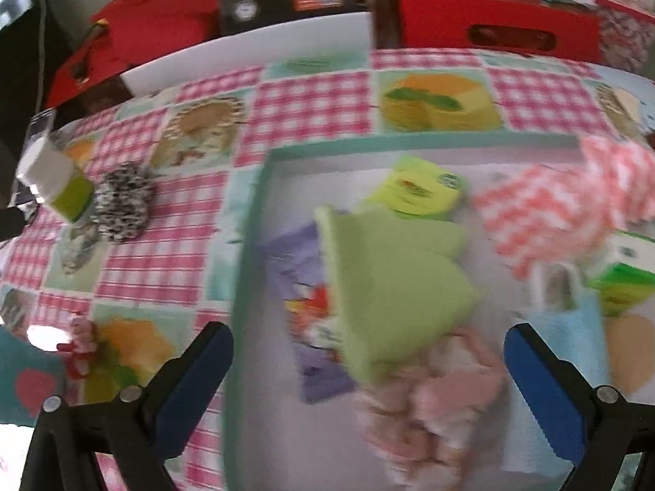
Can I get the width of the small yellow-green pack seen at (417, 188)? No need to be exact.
Around 46 mm
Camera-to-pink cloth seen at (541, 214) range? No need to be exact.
Around 186 mm
